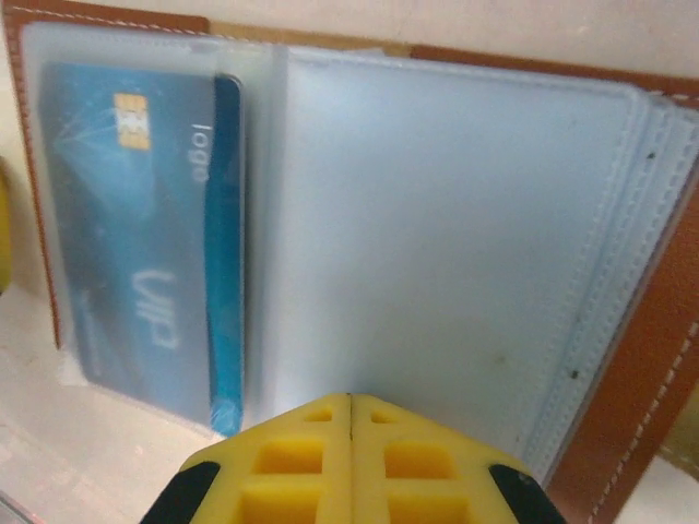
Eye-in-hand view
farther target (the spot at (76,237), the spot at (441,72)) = the spot at (76,237)
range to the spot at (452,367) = 89 millimetres
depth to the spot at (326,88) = 81 millimetres
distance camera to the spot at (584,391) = 80 millimetres
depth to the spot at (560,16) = 65 millimetres
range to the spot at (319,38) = 80 millimetres
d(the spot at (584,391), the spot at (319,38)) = 83 millimetres
